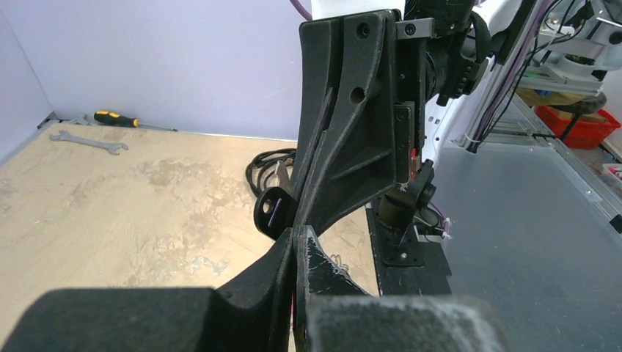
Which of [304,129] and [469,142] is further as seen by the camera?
[469,142]

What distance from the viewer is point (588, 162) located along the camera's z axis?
2.356 metres

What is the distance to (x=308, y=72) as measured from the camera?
179 millimetres

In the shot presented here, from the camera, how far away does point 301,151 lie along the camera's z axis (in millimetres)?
169

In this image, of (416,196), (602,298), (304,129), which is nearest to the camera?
(304,129)

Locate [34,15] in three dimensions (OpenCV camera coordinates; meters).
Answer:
(-0.563, -0.326, 0.626)

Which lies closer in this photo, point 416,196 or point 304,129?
point 304,129

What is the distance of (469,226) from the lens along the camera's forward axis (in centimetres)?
59.5

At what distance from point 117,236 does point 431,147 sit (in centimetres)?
51.4

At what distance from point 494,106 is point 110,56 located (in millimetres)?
864

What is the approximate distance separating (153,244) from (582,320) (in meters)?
0.674

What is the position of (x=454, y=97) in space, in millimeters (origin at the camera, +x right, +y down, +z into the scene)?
(128, -76, 290)

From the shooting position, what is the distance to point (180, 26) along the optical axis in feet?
2.088

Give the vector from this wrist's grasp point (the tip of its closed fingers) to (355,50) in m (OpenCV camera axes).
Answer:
(0.028, -0.091, 0.015)

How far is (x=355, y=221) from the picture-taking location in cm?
58.5

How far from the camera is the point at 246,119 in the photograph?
0.779m

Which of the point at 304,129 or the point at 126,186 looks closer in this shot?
the point at 304,129

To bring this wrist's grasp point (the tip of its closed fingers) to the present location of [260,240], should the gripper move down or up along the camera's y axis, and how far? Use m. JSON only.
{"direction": "down", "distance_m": 0.079}

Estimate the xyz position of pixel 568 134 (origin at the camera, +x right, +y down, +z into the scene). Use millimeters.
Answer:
(1941, -340, 2397)

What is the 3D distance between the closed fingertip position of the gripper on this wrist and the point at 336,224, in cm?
43.3

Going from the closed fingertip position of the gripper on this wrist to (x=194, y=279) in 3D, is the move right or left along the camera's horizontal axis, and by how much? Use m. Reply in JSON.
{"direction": "left", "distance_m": 0.172}

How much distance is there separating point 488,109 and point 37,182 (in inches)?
37.19

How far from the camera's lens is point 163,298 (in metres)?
0.033

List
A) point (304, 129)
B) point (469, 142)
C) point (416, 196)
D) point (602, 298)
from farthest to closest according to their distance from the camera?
point (469, 142)
point (602, 298)
point (416, 196)
point (304, 129)

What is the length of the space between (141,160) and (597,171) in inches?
114.32

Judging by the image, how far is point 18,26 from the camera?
0.640 metres

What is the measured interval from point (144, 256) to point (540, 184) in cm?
82.3
